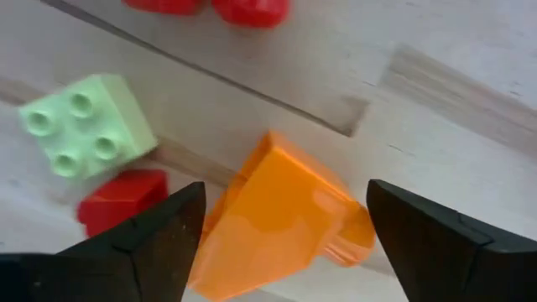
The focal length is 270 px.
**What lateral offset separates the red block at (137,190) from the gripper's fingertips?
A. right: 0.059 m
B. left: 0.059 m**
B.

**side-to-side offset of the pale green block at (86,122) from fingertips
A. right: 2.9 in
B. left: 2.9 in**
B.

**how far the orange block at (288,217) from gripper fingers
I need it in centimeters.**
1.8 cm

